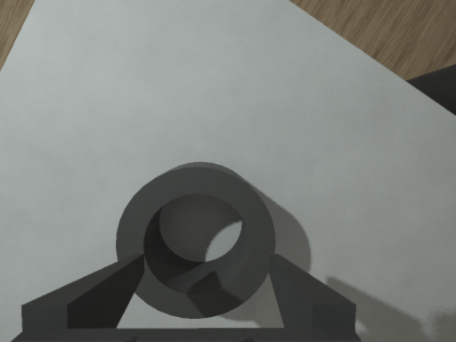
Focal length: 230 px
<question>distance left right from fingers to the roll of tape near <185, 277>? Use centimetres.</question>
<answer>2.1 centimetres to the left.</answer>
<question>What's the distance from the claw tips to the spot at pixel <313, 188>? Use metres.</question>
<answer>0.125 metres.</answer>
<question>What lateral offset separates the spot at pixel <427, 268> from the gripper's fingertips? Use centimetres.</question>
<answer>21.7 centimetres to the right.</answer>
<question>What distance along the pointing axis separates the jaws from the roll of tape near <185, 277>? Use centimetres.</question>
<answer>4.4 centimetres.</answer>
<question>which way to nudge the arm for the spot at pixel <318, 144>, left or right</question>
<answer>Right.</answer>
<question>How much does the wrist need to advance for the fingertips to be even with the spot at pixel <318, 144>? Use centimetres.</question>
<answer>7.1 centimetres.</answer>
